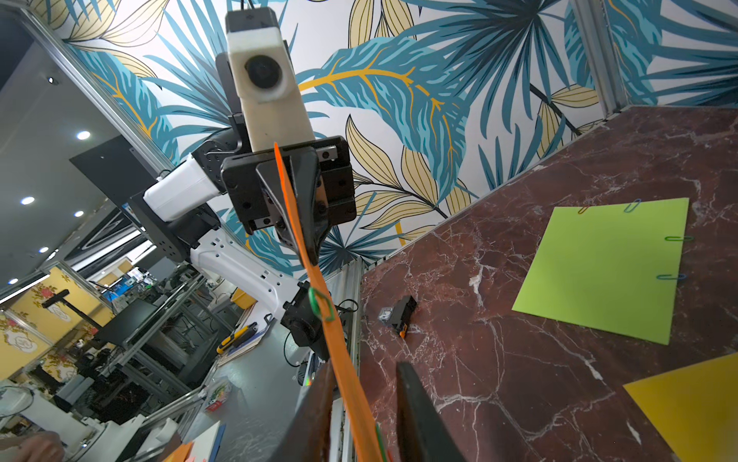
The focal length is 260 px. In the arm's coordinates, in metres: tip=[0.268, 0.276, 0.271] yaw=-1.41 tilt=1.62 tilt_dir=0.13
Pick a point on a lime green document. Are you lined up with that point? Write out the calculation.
Lime green document: at (607, 268)
Spot straight below the gripper: below the picture
Error right in the picture ≈ 0.217 m
Error up in the picture ≈ 0.224 m
Picture right, in the arm's axes = (cos(yaw), sin(yaw)) = (cos(-1.41), sin(-1.41)) = (0.160, -0.987)
Picture up, in the arm's axes = (-sin(yaw), cos(yaw)) = (0.987, 0.160)
Move = error right × picture right + error up × picture up = 0.217 × (0.160, -0.987) + 0.224 × (0.987, 0.160) = (0.256, -0.178) m
Target = tip + move = (0.268, 0.276) + (0.256, -0.178) = (0.524, 0.098) m
Length of the move = √(0.256² + (-0.178)²) = 0.312 m
Lined up (within 0.02 m)? 0.312 ≥ 0.02, so no
